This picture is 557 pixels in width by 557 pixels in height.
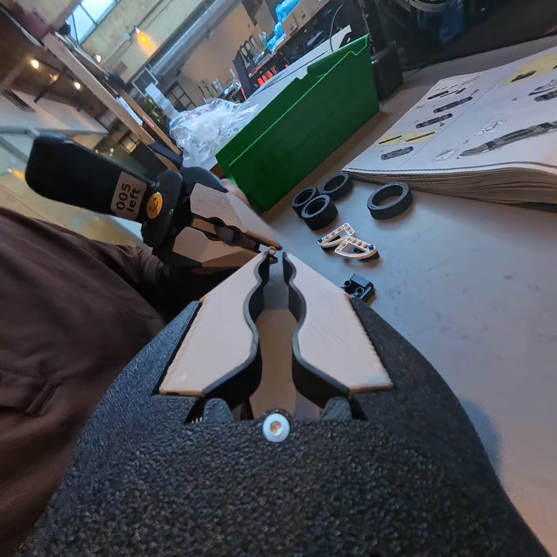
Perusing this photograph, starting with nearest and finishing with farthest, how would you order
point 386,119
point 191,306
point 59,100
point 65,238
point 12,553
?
point 191,306
point 12,553
point 65,238
point 386,119
point 59,100

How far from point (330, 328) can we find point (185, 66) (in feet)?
22.80

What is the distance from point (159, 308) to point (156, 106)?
5.96 m

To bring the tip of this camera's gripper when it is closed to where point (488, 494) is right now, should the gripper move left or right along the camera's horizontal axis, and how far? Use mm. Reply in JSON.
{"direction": "right", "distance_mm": 41}

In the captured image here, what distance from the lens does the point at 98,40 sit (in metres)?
4.56

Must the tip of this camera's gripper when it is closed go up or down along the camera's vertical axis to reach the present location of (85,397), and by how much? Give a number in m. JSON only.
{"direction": "down", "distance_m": 0.118}

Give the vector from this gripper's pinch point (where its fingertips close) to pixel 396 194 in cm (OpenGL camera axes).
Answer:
(13.1, 7.8, -10.5)

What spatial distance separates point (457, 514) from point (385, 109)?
508mm

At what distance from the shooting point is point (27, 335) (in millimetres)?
204

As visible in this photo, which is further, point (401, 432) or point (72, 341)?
point (72, 341)

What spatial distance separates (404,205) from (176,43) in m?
7.01

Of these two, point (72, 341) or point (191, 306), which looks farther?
point (72, 341)

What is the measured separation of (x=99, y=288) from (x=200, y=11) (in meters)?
7.03

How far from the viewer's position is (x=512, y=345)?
13.2 centimetres

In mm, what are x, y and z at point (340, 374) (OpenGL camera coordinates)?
(18, -28, -68)

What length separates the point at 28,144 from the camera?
333.1cm

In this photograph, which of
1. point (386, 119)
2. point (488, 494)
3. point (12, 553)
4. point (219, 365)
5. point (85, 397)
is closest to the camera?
point (488, 494)

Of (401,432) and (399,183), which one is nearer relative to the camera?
(401,432)

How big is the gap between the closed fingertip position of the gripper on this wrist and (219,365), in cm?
9.4

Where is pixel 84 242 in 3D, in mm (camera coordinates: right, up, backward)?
(-282, 52, -340)

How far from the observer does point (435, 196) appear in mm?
227

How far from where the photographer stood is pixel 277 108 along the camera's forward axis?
52.4 cm

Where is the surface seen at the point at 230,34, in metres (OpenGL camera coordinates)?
(-0.975, 4.950, -4.744)

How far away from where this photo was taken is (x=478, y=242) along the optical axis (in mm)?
177

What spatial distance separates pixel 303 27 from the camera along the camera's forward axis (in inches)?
97.79

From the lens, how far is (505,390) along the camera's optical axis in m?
0.12

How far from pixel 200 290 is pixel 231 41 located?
6641mm
